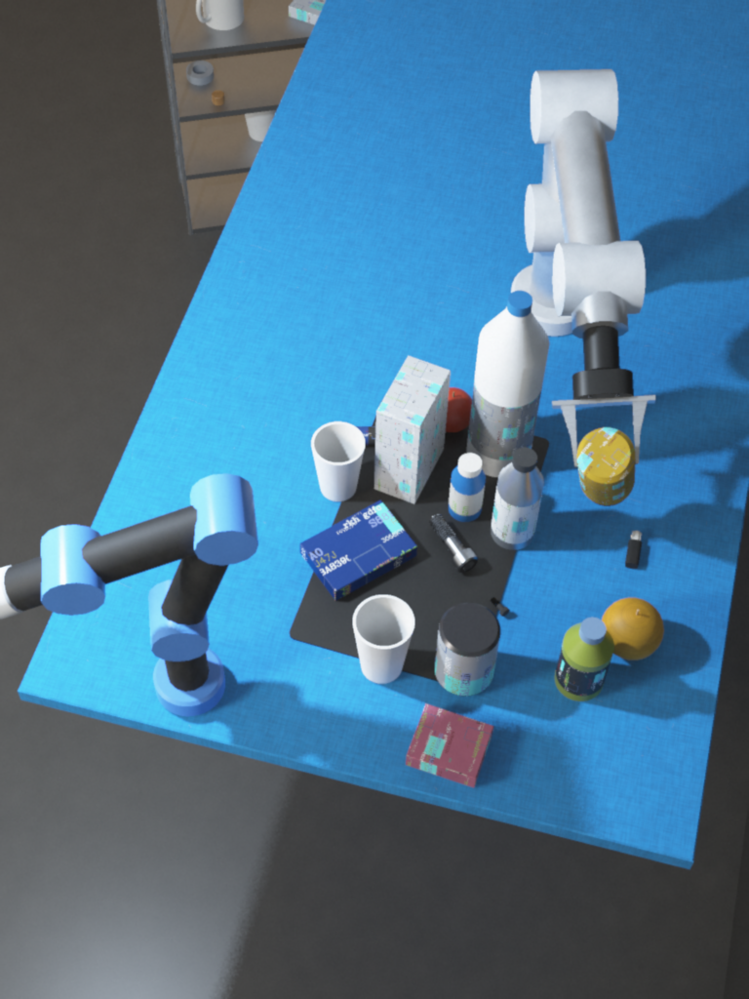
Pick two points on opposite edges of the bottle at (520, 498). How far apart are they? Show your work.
True size ≈ 5.7 cm
Edge pixels: (495, 495), (540, 502)
Apparent size = √((540 − 495)² + (502 − 495)²) = 46 px
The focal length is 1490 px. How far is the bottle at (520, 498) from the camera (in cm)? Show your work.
Distance from the camera = focal length × true size / apparent size = 1490 × 5.7 / 46 = 184.6 cm
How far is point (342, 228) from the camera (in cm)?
229.8
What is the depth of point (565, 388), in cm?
212.7
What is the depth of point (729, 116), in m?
2.457
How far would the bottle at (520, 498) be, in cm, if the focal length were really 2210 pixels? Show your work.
Distance from the camera = focal length × true size / apparent size = 2210 × 5.7 / 46 = 273.8 cm
